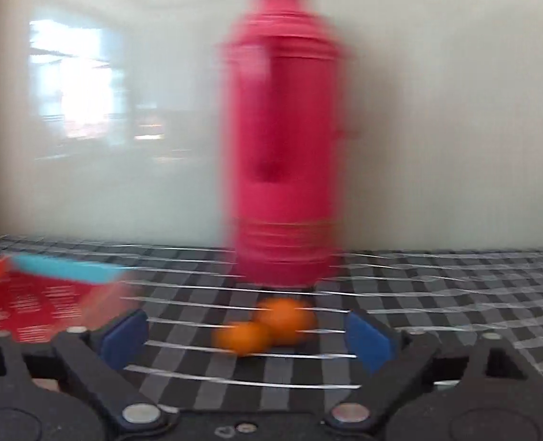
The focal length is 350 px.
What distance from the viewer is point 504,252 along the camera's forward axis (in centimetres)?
50.2

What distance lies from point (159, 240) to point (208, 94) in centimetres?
24.8

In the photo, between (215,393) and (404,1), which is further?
(404,1)

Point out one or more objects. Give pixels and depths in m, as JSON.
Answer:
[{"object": "pink flask", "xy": [284, 134], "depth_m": 0.360}, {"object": "checked cloth", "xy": [469, 300], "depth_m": 0.364}]

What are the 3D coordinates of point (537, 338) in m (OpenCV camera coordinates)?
(0.278, 0.118, 0.274)

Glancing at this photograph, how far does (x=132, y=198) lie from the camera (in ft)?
1.809

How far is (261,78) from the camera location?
332mm

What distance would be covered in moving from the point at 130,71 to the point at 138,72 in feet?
0.046

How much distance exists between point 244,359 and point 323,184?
0.706 feet

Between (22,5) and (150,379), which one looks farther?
(22,5)

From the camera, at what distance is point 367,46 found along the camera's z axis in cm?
47.4

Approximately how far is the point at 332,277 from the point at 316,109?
204 mm

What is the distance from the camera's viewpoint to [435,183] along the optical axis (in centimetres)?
51.7

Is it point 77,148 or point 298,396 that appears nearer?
point 298,396

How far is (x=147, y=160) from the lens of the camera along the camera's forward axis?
0.535 metres

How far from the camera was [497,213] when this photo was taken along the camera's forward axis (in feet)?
1.707

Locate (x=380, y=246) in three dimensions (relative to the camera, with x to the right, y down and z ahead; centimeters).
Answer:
(17.3, 4.1, 54.4)

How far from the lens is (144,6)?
474mm
